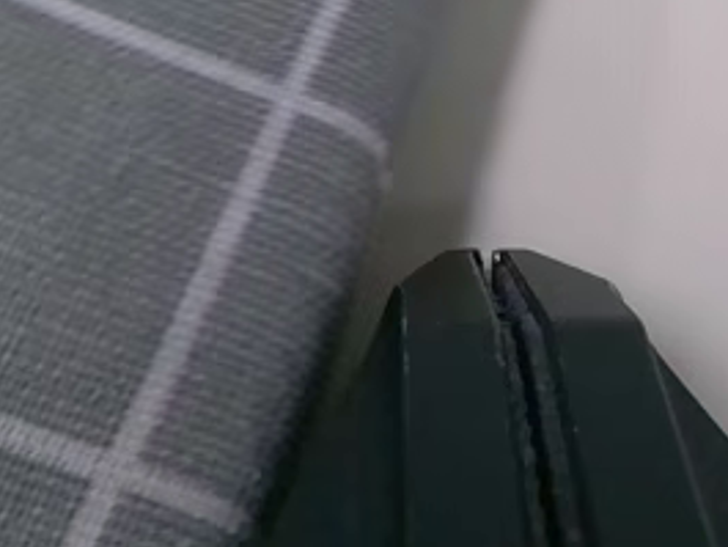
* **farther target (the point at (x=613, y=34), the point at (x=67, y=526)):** point at (x=613, y=34)
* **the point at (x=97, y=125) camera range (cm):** 8.4
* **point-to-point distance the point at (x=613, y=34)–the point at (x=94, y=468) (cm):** 7.8
